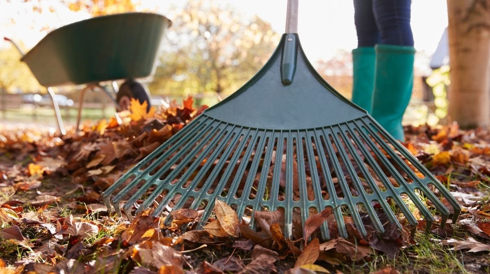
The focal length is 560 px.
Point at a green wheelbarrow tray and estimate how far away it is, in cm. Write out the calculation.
Location: (99, 49)
Endpoints: (28, 65), (169, 24)
Size in pixels = √((169 − 28)² + (65 − 24)²) = 147 px
Real size ≈ 80.9 cm
Depth = focal length × real size ÷ size in pixels = 560 × 80.9 ÷ 147 = 308.2 cm
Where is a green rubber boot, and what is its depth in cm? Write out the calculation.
Location: (393, 86)
Endpoints: (390, 133), (395, 45)
Size in pixels = √((395 − 390)² + (133 − 45)²) = 88 px
Real size ≈ 33.5 cm
Depth = focal length × real size ÷ size in pixels = 560 × 33.5 ÷ 88 = 213.2 cm
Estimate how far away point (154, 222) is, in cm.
155.6
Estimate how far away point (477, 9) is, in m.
3.598
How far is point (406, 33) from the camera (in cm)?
207.3
